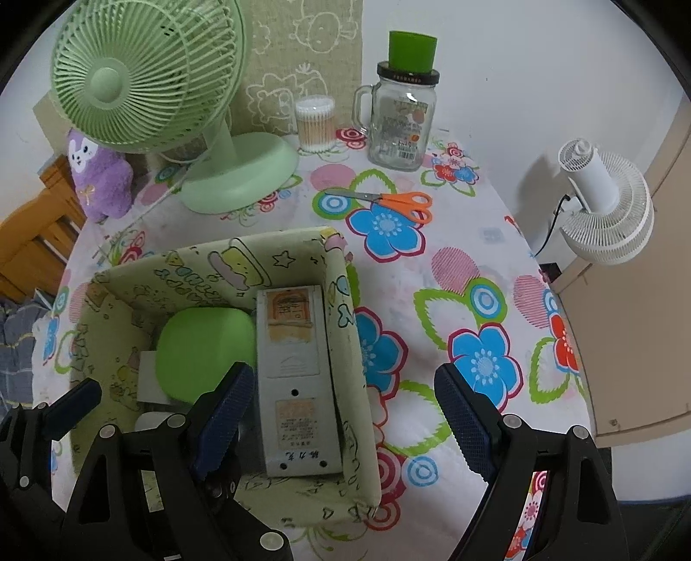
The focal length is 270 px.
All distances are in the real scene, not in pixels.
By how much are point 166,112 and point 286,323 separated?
0.637 ft

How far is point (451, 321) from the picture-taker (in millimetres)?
223

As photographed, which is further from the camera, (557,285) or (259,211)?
(557,285)

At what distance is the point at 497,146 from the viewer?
43.5 cm

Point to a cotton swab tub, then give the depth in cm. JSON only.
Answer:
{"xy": [315, 123], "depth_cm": 30.0}

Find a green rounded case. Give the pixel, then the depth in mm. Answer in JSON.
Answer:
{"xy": [202, 350], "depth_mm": 166}

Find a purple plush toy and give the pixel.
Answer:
(99, 181)

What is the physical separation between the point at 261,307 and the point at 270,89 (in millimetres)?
351

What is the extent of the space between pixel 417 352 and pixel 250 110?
41.3 cm

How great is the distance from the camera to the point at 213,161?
283 mm

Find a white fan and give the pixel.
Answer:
(605, 202)

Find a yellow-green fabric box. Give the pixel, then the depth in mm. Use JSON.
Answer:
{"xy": [345, 388], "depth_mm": 113}

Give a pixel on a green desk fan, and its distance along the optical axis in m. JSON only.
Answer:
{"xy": [225, 172], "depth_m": 0.293}

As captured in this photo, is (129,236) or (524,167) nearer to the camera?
(129,236)

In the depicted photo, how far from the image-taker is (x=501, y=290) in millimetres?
237

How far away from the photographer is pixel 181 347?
0.551 feet

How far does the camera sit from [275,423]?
0.135 m

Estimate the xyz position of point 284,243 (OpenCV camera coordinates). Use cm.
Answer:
(-3.4, -3.0, 14.8)

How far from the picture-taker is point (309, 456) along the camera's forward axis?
5.02 inches

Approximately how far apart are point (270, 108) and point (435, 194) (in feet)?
0.939

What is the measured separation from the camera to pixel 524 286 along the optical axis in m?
0.239

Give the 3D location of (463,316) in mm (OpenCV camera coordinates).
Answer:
(109, 19, 225)
